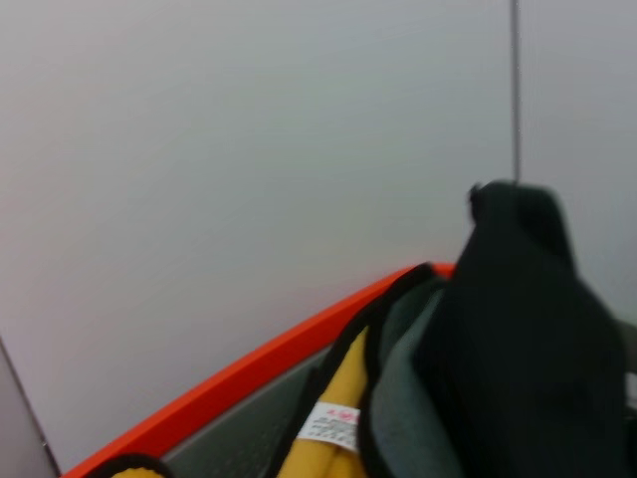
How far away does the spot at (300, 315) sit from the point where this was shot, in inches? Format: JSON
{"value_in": 18.4}
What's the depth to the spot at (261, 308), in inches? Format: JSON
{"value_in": 17.6}
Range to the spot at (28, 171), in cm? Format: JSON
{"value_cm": 33.6}
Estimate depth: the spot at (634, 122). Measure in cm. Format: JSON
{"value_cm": 46.9}
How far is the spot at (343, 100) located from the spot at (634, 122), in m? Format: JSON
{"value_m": 0.229}
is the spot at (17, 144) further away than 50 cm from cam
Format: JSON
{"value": false}
